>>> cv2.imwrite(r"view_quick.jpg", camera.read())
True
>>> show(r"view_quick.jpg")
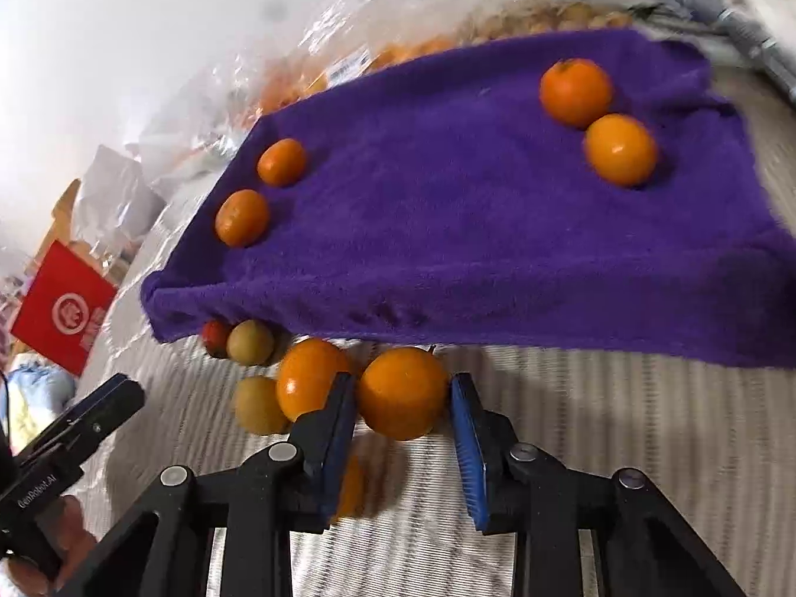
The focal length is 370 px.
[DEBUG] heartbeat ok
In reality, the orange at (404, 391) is 0.03 metres wide.
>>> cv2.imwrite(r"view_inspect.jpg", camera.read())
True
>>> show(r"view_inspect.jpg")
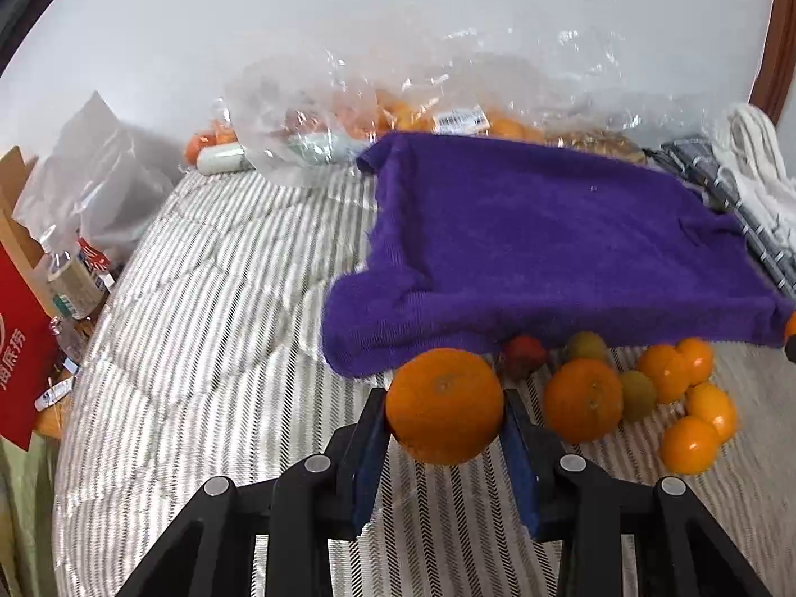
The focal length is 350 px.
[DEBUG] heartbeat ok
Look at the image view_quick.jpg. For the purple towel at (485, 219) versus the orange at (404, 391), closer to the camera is the orange.
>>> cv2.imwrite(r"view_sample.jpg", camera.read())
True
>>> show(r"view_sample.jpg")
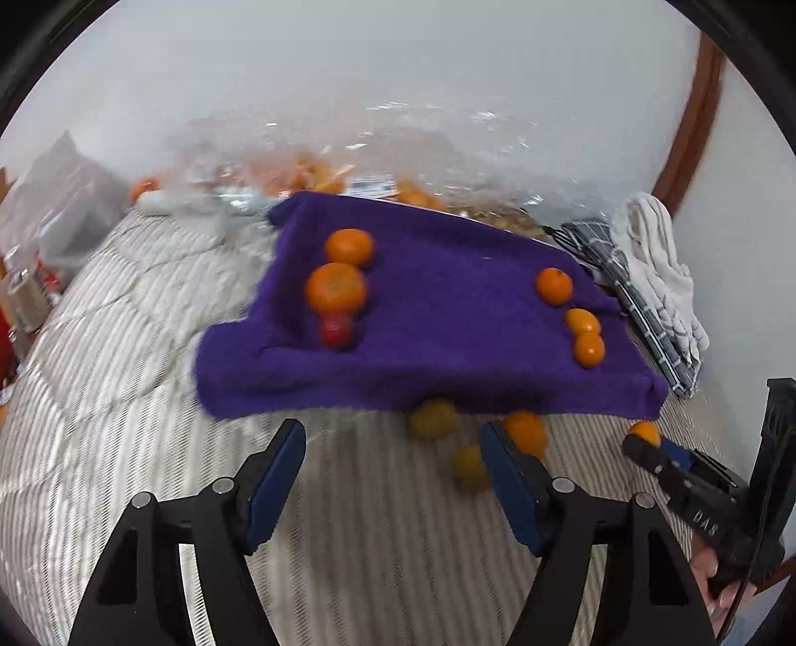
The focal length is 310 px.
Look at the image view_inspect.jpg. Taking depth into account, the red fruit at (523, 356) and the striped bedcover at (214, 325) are 0.18 metres apart.
